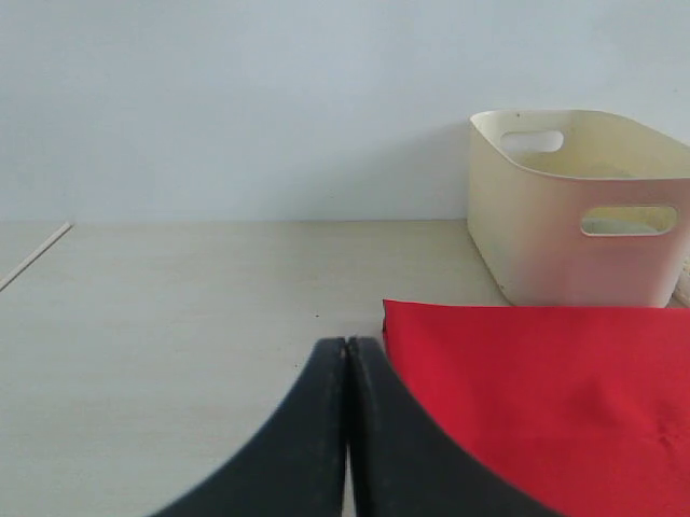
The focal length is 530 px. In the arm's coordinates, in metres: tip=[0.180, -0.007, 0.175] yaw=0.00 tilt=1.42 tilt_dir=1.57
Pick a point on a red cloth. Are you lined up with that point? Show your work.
Red cloth: at (539, 399)
Going straight down, the gripper lands: below the picture
Gap right in the picture ≈ 0.143 m
Gap up in the picture ≈ 0.193 m
Picture right, in the arm's axes = (cos(yaw), sin(yaw)) = (cos(0.00), sin(0.00)) = (1.000, 0.000)
Picture up, in the arm's axes = (-sin(yaw), cos(yaw)) = (0.000, 1.000)
Move = gap right × picture right + gap up × picture up = 0.143 × (1.000, 0.000) + 0.193 × (0.000, 1.000) = (0.143, 0.193) m
Target = tip + move = (0.180, -0.007) + (0.143, 0.193) = (0.323, 0.186) m
Length of the move = √(0.143² + 0.193²) = 0.240 m
Lined up (within 0.02 m)? 0.240 ≥ 0.02, so no
